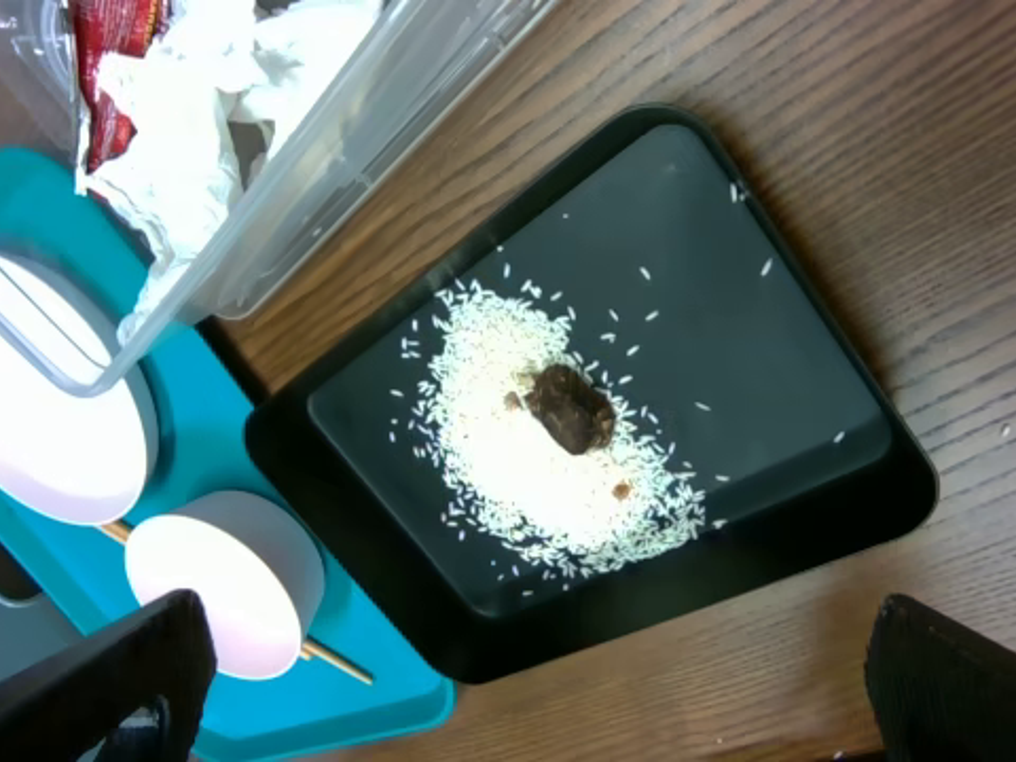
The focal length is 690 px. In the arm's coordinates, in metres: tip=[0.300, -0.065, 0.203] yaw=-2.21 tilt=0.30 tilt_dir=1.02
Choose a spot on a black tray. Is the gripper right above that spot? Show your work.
Black tray: pixel (638, 204)
Where the gripper would land: (691, 248)
Error right in the picture ≈ -0.023 m
Error up in the picture ≈ 0.015 m
Picture right, in the arm's axes = (cos(yaw), sin(yaw)) = (cos(-2.21), sin(-2.21)) = (-0.597, -0.803)
Picture up, in the arm's axes = (-sin(yaw), cos(yaw)) = (0.803, -0.597)
Move = error right × picture right + error up × picture up = -0.023 × (-0.597, -0.803) + 0.015 × (0.803, -0.597) = (0.026, 0.010) m
Target = tip + move = (0.300, -0.065) + (0.026, 0.010) = (0.326, -0.055) m
Length of the move = √(0.026² + 0.010²) = 0.028 m
Lined up (within 0.02 m)? 0.028 ≥ 0.02, so no
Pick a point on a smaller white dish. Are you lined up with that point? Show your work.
Smaller white dish: pixel (225, 549)
Where the gripper would land: (691, 248)
Error right in the picture ≈ -0.227 m
Error up in the picture ≈ -0.175 m
Picture right, in the arm's axes = (cos(yaw), sin(yaw)) = (cos(-2.21), sin(-2.21)) = (-0.597, -0.803)
Picture up, in the arm's axes = (-sin(yaw), cos(yaw)) = (0.803, -0.597)
Move = error right × picture right + error up × picture up = -0.227 × (-0.597, -0.803) + (-0.175) × (0.803, -0.597) = (-0.005, 0.287) m
Target = tip + move = (0.300, -0.065) + (-0.005, 0.287) = (0.295, 0.222) m
Length of the move = √((-0.005)² + 0.287²) = 0.287 m
Lined up (within 0.02 m)? 0.287 ≥ 0.02, so no
